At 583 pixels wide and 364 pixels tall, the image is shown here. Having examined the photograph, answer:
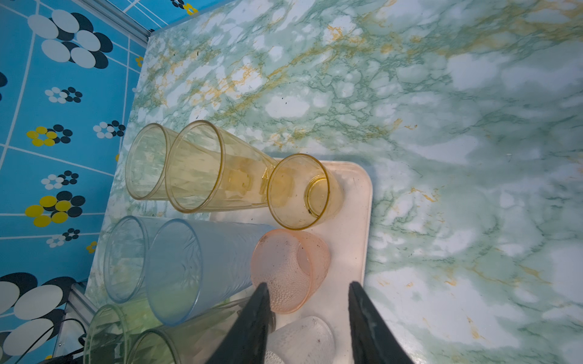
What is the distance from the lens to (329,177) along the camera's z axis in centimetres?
20.1

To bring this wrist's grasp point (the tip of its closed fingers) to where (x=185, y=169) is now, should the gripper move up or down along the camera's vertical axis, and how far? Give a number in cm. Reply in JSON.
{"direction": "up", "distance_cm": 5.7}

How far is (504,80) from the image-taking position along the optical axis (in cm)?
21.1

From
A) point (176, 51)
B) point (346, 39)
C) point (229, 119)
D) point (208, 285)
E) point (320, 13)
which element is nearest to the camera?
point (208, 285)

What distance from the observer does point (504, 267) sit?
0.188 m

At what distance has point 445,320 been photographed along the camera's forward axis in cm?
20.1

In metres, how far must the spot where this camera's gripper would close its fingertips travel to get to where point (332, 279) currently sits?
0.177

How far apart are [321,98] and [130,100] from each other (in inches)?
27.75

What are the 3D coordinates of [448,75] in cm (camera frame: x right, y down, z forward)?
(16.1, -10.9, 23.5)

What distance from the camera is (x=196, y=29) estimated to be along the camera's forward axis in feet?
1.649

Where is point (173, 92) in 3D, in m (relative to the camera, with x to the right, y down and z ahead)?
(-0.333, -0.195, 0.504)

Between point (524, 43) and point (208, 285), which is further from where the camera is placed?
point (524, 43)

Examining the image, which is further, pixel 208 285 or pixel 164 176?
pixel 164 176

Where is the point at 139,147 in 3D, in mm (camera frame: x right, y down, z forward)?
(-206, -33, 249)

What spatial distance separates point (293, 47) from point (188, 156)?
0.819 feet

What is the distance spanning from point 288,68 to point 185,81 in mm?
302

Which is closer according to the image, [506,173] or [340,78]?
[506,173]

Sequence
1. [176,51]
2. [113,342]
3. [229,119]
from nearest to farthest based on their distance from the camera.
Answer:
[113,342]
[229,119]
[176,51]

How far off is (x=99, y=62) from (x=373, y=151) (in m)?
0.817

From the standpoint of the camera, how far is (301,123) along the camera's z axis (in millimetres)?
316

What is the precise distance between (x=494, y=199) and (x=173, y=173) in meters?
0.323

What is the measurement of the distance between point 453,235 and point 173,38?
0.739 m

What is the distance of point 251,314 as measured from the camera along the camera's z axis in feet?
0.227

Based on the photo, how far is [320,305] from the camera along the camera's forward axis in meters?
0.255

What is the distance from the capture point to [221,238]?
0.637 ft

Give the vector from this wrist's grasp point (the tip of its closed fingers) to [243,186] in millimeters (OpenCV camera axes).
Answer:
(-62, -41, 107)

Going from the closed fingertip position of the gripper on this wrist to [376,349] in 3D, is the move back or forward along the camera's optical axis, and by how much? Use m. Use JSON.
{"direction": "back", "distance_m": 0.034}
